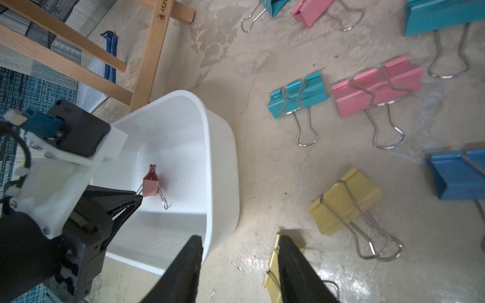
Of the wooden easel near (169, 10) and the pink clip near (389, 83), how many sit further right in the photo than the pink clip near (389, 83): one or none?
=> None.
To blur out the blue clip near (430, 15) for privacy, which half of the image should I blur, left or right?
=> Right.
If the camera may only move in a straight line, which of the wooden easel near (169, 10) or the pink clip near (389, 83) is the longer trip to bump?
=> The wooden easel.
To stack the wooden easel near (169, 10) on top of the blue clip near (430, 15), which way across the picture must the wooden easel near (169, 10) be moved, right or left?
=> Right.
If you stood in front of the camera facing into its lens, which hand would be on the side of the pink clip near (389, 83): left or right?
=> Left.
